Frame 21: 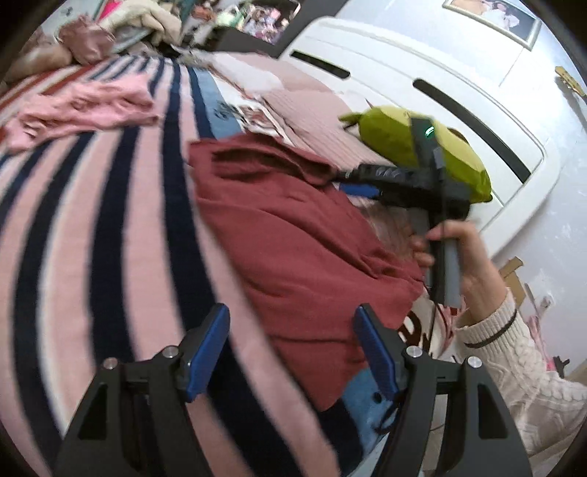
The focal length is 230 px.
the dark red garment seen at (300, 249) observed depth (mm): 174
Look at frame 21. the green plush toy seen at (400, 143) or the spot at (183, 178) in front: spot at (183, 178)
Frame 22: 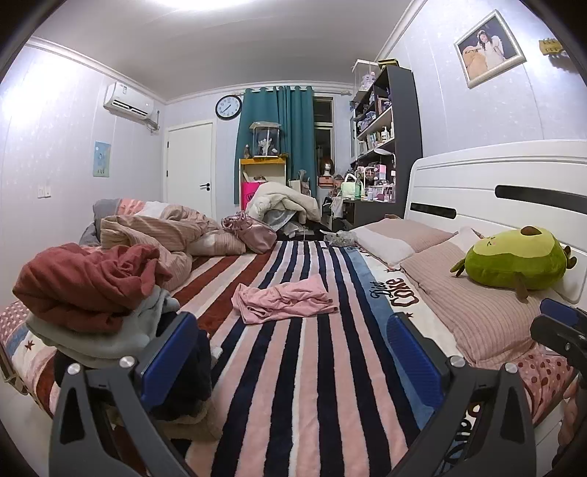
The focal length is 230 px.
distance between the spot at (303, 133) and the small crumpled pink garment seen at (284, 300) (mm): 2824
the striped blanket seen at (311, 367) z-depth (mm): 391
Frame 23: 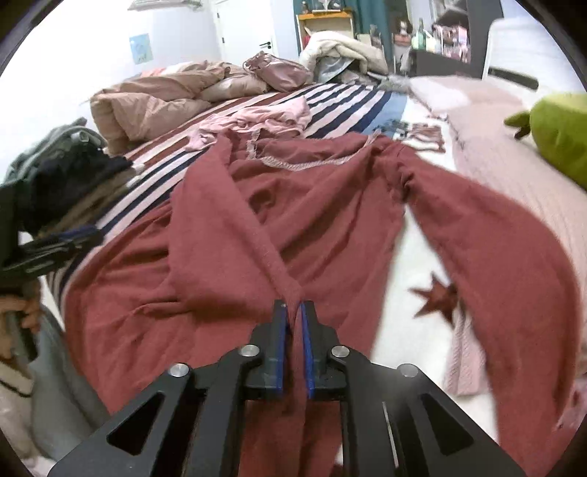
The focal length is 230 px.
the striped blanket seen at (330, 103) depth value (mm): 617
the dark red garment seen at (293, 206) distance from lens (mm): 209
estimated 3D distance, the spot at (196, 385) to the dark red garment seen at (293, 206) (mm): 175
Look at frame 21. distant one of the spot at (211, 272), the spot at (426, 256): spot at (426, 256)
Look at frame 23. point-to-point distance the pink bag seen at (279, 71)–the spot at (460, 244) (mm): 1025
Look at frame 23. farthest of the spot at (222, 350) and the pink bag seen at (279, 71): pink bag seen at (279, 71)
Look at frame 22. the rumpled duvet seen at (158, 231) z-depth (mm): 713
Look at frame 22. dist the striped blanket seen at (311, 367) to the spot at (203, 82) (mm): 3690
